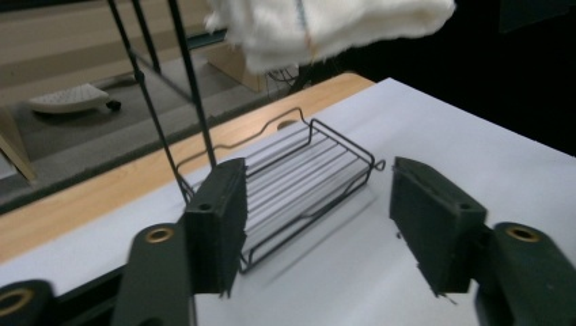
**Can you tell me whether point <171, 230> or point <106, 125> is closer to the camera?
A. point <171, 230>
B. point <106, 125>**
A.

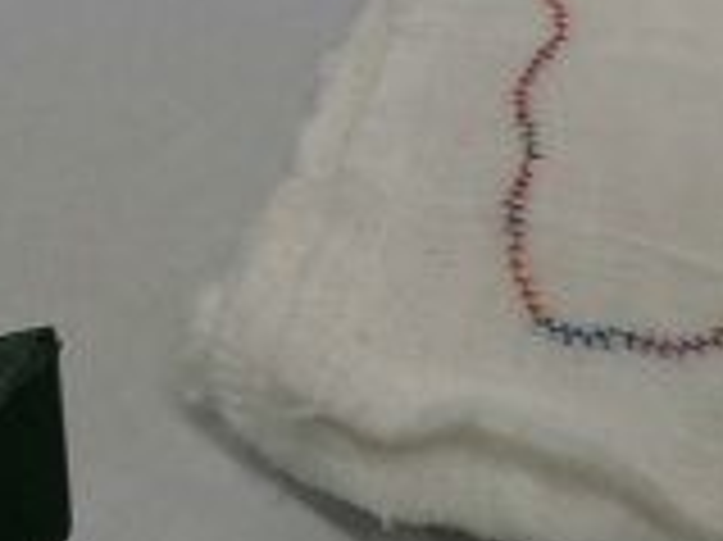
**Can you tell me whether point <657, 479> or point <261, 475> is closer to the camera?
A. point <261, 475>
B. point <657, 479>**
B.

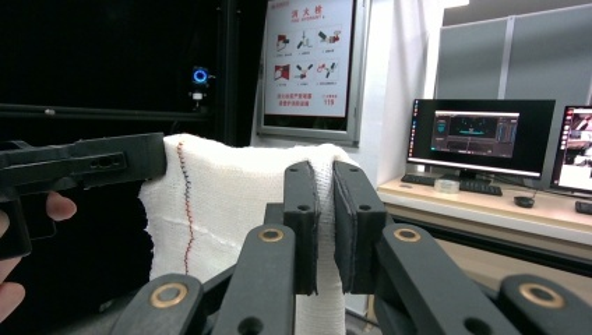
**Can you tell me whether point <575, 155> or point <212, 265> is closer to the camera?
A. point <575, 155>
B. point <212, 265>**
B.

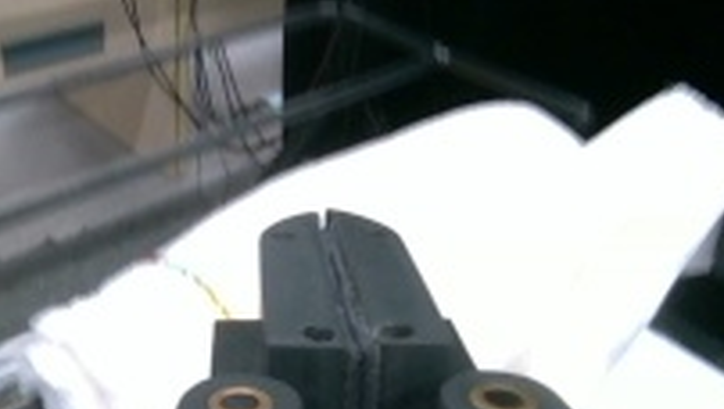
**Can you tell me whether point <98, 353> or point <521, 313> is closer to the camera?
A. point <98, 353>
B. point <521, 313>**
A.

